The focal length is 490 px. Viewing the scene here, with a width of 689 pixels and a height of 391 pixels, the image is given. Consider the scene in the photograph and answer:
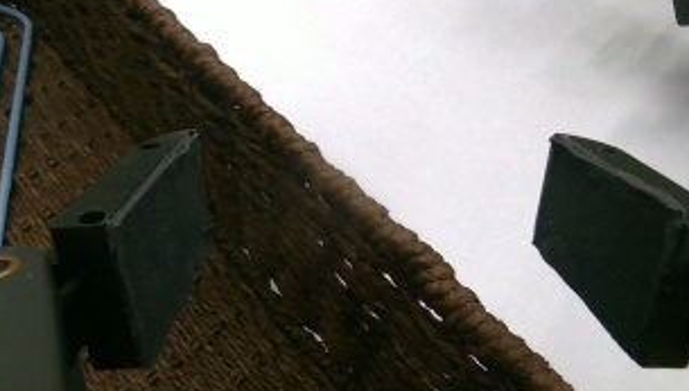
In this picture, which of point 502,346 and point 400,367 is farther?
point 400,367

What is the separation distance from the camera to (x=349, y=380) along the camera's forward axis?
20.9 centimetres

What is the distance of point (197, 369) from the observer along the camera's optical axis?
0.21 meters

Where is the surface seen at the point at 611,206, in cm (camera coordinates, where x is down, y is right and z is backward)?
(0.2, 4.9, -9.0)

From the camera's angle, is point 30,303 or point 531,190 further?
point 531,190

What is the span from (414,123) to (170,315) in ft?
0.82

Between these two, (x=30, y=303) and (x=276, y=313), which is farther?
(x=276, y=313)

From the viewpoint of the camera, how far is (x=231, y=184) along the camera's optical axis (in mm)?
191

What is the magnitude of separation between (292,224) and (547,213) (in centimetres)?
8.4

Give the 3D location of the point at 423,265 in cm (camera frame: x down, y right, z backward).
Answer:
(1.7, 2.0, -12.2)

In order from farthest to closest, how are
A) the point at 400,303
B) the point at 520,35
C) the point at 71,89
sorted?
the point at 520,35 → the point at 71,89 → the point at 400,303

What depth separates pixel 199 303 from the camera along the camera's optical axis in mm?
226

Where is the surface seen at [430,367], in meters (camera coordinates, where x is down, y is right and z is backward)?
(0.050, 0.025, -0.142)

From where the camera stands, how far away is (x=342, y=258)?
0.492ft

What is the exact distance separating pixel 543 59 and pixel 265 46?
0.21 meters

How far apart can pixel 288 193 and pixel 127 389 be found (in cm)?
11.8

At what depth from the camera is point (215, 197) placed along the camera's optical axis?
0.710ft

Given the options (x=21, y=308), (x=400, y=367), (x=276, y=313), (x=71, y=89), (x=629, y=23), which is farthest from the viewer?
(x=629, y=23)

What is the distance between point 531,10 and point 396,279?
0.36m

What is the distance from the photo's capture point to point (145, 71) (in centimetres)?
19.5

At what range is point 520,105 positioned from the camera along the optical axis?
344mm

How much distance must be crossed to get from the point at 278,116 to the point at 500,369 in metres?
0.09

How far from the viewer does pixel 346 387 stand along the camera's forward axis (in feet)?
0.69
